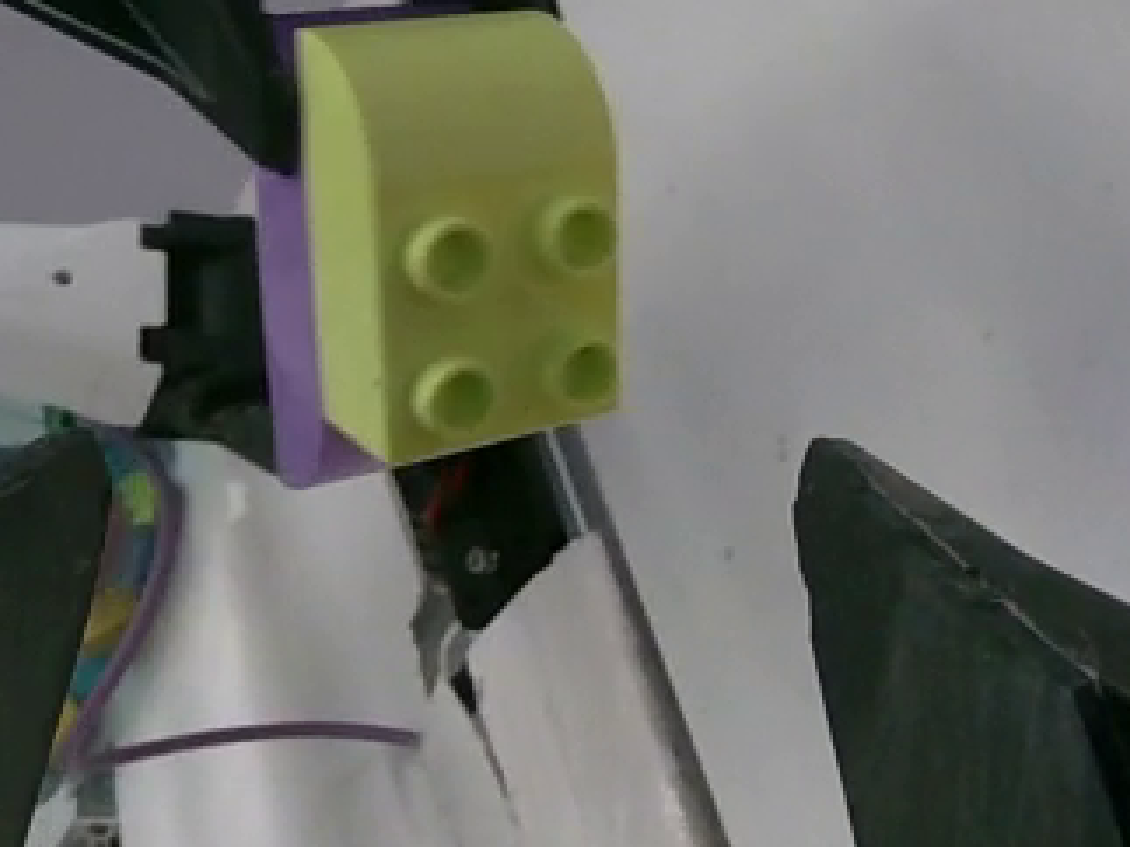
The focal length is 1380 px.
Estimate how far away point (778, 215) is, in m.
0.46
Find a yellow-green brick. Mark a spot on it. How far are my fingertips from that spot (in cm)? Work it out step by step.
Where the fingertips would meet: at (447, 457), depth ≈ 14.9 cm
Yellow-green brick: at (456, 127), depth ≈ 14.9 cm
Forward = object depth - fingertip depth = 14.9 - 14.9 = 0.0 cm
Right of the fingertips ≈ 0.1 cm
Down from the fingertips ≈ -3.6 cm
Total distance = √(forward² + right² + down²) = √(0.0² + 0.1² + (-3.6)²) = 3.6 cm
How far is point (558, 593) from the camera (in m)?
0.51
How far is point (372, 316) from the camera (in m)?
0.15
